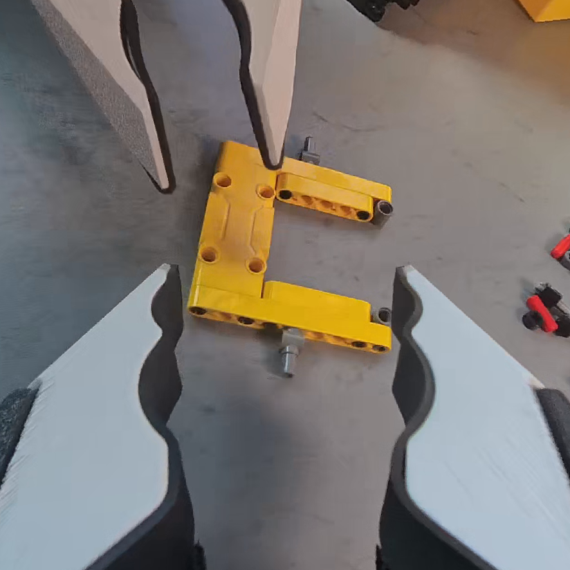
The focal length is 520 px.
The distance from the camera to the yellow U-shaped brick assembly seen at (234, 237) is 182 millimeters.
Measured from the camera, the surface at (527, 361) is 200 millimeters away.
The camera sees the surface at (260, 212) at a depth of 189 millimeters.
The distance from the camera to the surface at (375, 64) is 262 millimeters.
